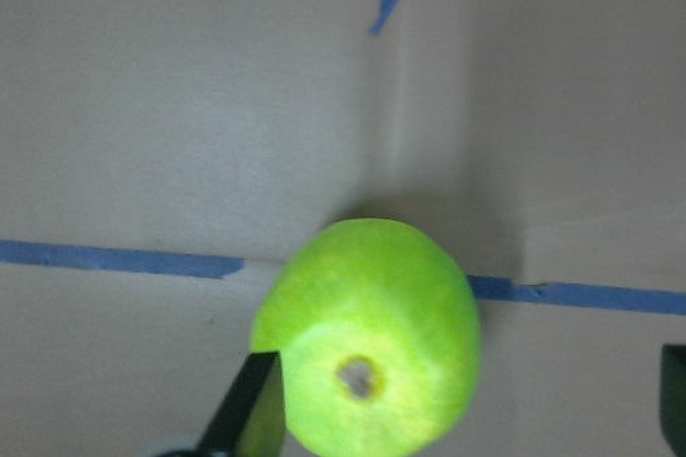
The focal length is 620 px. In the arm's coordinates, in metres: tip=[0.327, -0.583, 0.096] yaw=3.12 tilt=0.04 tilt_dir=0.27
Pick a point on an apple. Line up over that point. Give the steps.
Apple: at (370, 314)
Going straight down, the gripper lands at: (463, 293)
Offset right in the image ≈ -0.029 m
Offset up in the image ≈ 0.001 m
Image right, in the arm's axes = (cos(yaw), sin(yaw)) = (cos(3.12), sin(3.12)) = (-1.000, 0.022)
Image up, in the arm's axes = (-sin(yaw), cos(yaw)) = (-0.022, -1.000)
Move = offset right × image right + offset up × image up = -0.029 × (-1.000, 0.022) + 0.001 × (-0.022, -1.000) = (0.029, -0.002) m
Goal = tip + move = (0.327, -0.583) + (0.029, -0.002) = (0.356, -0.585) m
Length of the move = √(0.029² + (-0.002)²) = 0.029 m
Lined up to begin with (within 0.02 m)? 0.029 ≥ 0.02, so no
